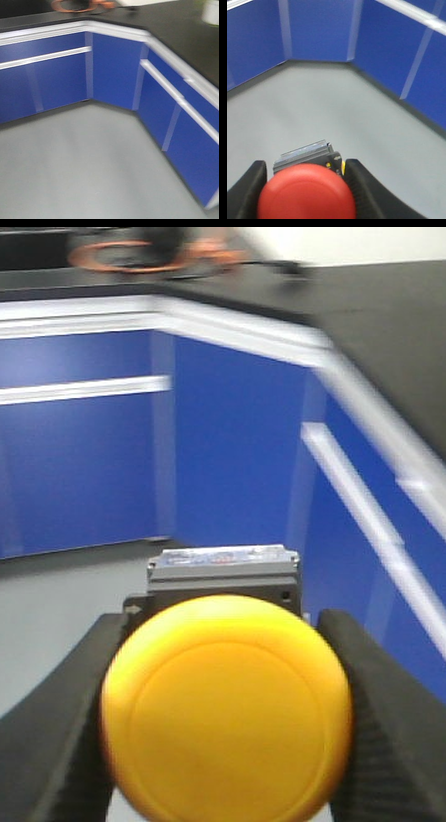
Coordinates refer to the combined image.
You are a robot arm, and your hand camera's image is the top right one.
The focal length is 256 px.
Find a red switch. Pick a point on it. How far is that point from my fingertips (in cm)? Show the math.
Where the fingertips would meet: at (307, 177), depth ≈ 12.0 cm
Red switch: at (307, 204), depth ≈ 9.3 cm
Ahead = object depth - fingertip depth = 9.3 - 12.0 = -2.7 cm
Right of the fingertips ≈ 0.0 cm
Down from the fingertips ≈ 0.3 cm
Straight-line distance = sqrt(ahead^2 + right^2 + down^2) = sqrt((-2.7)^2 + 0.0^2 + 0.3^2) = 2.7 cm
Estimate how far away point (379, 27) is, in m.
1.441
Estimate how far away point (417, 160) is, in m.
1.190
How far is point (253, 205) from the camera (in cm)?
8.7
